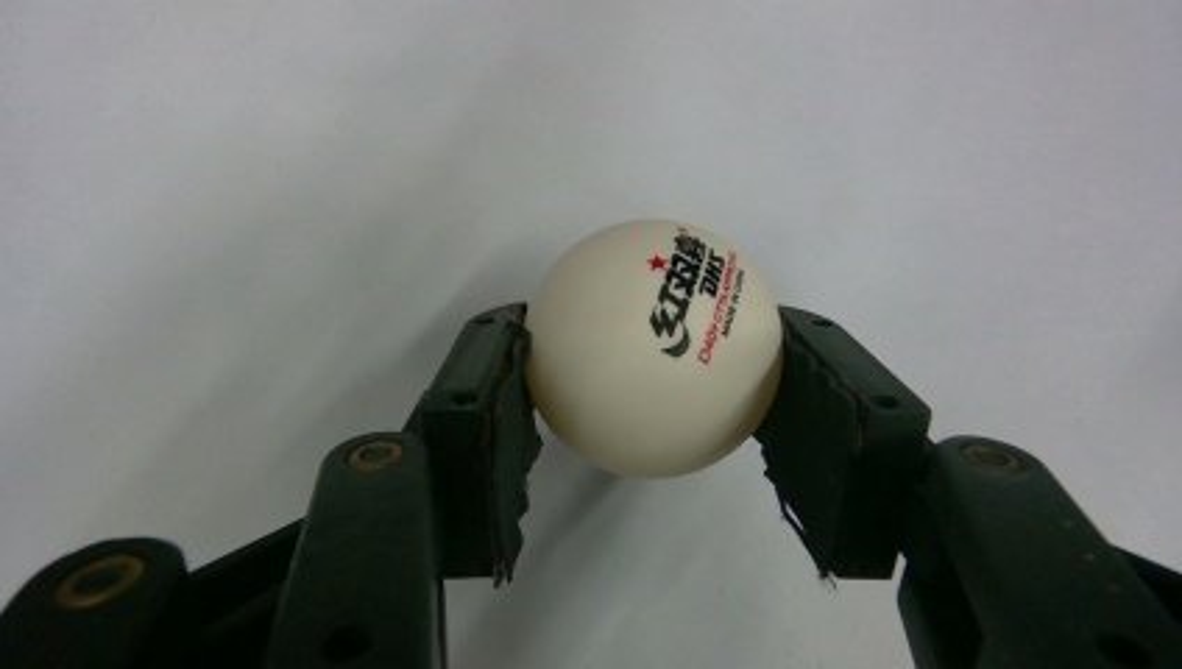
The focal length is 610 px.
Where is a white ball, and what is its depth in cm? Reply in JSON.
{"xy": [653, 327], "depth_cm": 6.7}
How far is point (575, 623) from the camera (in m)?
0.132
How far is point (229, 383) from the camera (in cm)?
13.3
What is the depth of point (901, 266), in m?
0.147
